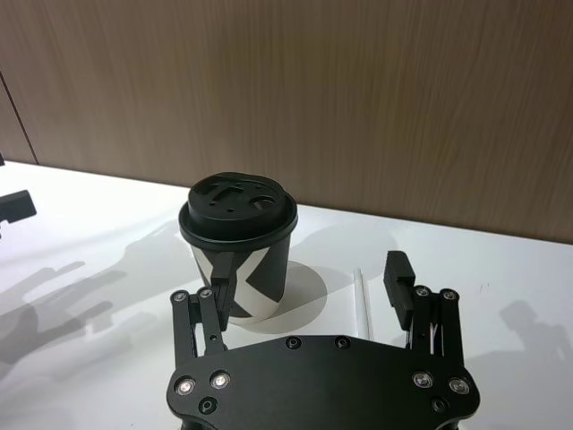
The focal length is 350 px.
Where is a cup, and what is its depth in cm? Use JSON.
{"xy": [242, 214], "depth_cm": 24.9}
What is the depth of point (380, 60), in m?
0.345
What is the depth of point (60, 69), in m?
0.486
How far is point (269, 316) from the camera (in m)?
0.309
